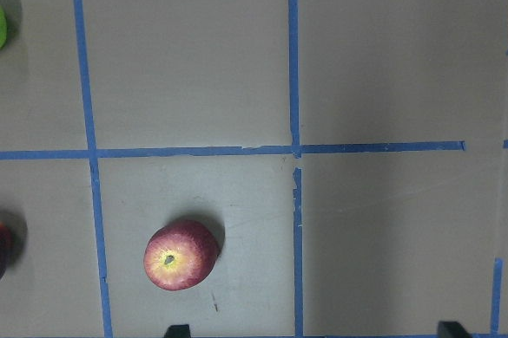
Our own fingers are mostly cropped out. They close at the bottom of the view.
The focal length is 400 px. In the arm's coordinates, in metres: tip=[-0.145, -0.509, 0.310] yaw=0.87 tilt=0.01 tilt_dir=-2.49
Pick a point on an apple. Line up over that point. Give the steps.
Apple: at (182, 252)
Spot straight below the gripper: (296, 205)
Gap right in the picture: about -0.123 m
Gap up in the picture: about -0.039 m
Picture right, in the arm's axes = (cos(yaw), sin(yaw)) = (cos(0.87), sin(0.87)) = (0.645, 0.764)
Picture up, in the arm's axes = (-sin(yaw), cos(yaw)) = (-0.764, 0.645)
Move = gap right * picture right + gap up * picture up = -0.123 * (0.645, 0.764) + (-0.039) * (-0.764, 0.645) = (-0.050, -0.119) m
New position = tip + move = (-0.145, -0.509) + (-0.050, -0.119) = (-0.195, -0.628) m
Length of the move = sqrt((-0.050)^2 + (-0.119)^2) = 0.129 m
Lined up to begin with (within 0.02 m)? 0.129 >= 0.02, so no
